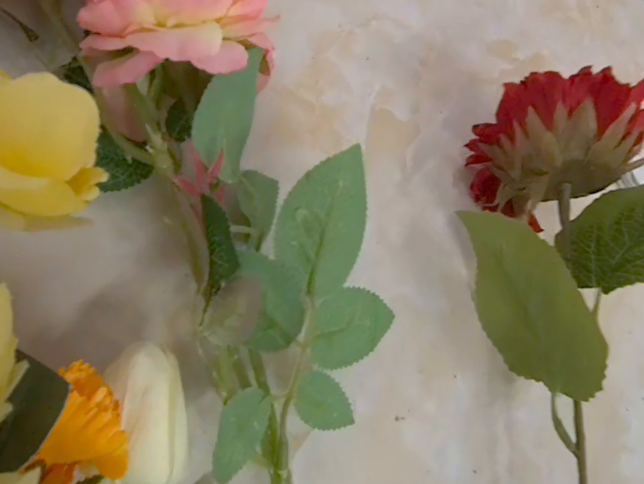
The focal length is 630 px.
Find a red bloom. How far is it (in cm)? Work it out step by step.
Location: (566, 132)
Opposite edges: (528, 75), (596, 191)
Size in pixels = √((596 − 528)² + (191 − 75)²) = 134 px
Real size ≈ 6.5 cm
Distance from the camera = focal length × real size / size in pixels = 630 × 6.5 / 134 = 30.6 cm
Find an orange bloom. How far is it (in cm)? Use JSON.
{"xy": [84, 445], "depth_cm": 17.0}
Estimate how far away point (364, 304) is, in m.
0.243
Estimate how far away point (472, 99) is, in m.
0.360
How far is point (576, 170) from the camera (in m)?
0.302
